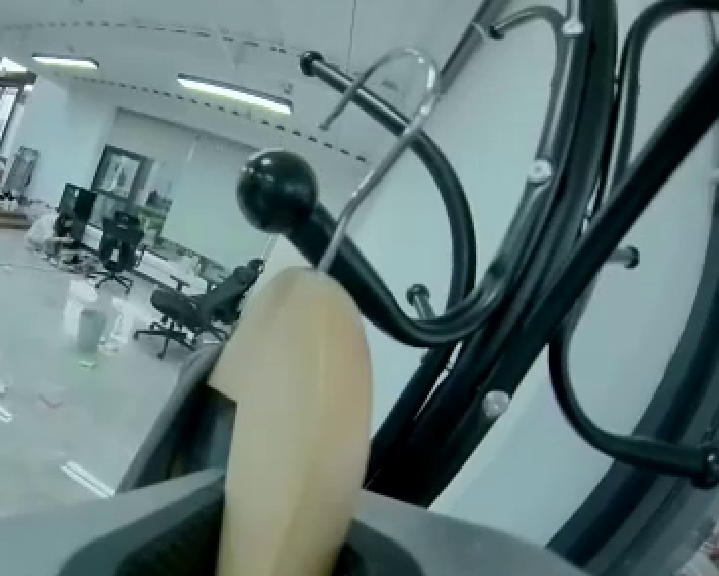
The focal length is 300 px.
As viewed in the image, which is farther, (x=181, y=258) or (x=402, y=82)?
(x=181, y=258)

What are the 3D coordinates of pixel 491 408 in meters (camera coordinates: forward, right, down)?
(0.135, 0.061, 0.052)

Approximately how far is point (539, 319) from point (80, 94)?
21.871 ft

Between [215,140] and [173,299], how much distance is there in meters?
2.741

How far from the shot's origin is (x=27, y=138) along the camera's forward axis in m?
3.228

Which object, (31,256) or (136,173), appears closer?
(31,256)

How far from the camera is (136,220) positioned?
9.357ft

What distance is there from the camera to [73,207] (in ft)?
10.482

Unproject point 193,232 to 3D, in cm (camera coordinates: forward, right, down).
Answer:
(399.1, -236.1, -86.9)

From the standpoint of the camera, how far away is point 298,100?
3.096 m

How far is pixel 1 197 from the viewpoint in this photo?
297.8 cm

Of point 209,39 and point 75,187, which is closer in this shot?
point 209,39

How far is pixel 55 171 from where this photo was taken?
341.4 cm

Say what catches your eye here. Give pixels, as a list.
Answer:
- wire hook [426, 100]

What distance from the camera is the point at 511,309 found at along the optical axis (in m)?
0.137

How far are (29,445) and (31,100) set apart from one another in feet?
22.167

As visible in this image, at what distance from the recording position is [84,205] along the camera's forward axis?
335.7 centimetres

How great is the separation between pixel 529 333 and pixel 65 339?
283.1cm
